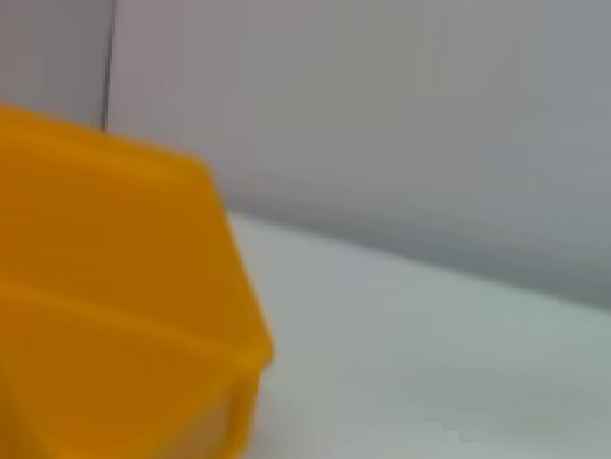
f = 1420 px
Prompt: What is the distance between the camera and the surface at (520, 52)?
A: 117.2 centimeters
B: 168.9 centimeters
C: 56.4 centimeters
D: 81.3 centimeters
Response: D

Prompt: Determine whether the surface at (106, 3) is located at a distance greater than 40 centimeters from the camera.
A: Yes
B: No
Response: A

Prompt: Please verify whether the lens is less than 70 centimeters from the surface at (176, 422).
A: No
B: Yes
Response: B

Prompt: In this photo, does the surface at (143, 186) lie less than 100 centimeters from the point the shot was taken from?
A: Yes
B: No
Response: A

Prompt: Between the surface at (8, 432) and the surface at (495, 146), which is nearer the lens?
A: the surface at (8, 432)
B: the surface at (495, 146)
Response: A

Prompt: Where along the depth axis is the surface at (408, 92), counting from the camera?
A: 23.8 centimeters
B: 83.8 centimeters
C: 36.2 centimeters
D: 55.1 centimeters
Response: B

